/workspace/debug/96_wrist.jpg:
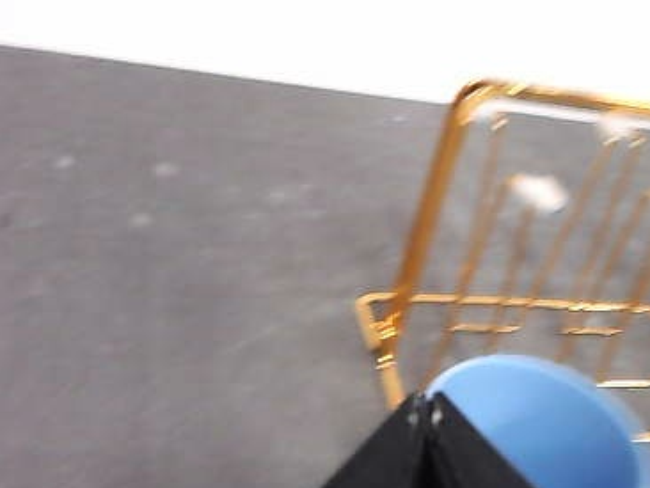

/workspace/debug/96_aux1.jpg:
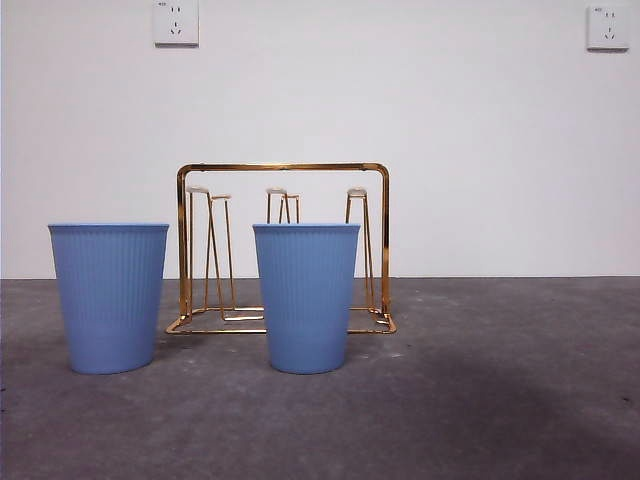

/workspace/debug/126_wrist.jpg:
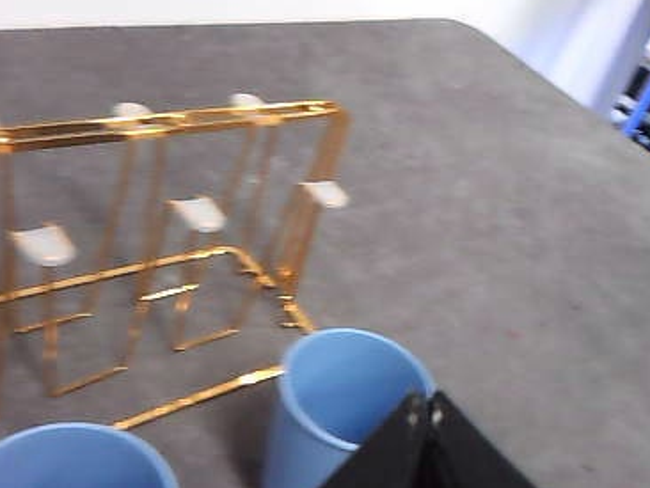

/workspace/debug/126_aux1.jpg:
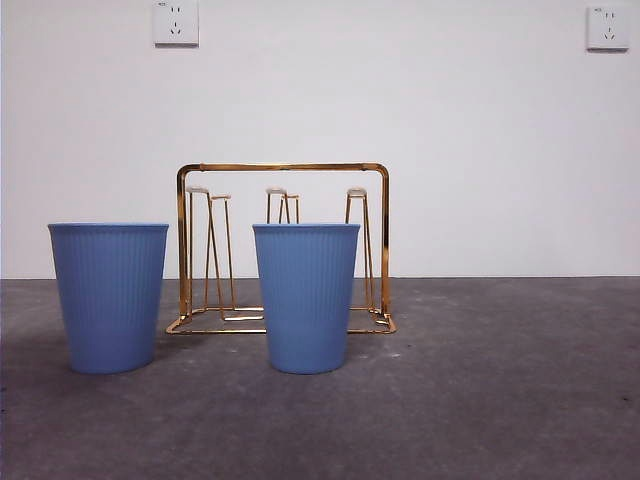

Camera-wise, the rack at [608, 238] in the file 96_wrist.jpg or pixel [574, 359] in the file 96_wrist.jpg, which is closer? Pixel [574, 359] in the file 96_wrist.jpg.
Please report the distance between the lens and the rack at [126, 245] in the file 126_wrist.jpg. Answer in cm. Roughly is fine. 62 cm.
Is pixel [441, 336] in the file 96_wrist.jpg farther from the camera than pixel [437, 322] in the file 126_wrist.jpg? No.
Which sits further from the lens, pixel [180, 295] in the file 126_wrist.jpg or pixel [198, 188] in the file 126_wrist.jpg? Pixel [198, 188] in the file 126_wrist.jpg.
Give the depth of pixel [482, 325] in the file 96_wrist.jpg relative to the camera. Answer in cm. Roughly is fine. 51 cm.
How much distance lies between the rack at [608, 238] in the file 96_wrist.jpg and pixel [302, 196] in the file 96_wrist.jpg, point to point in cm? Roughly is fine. 25 cm.
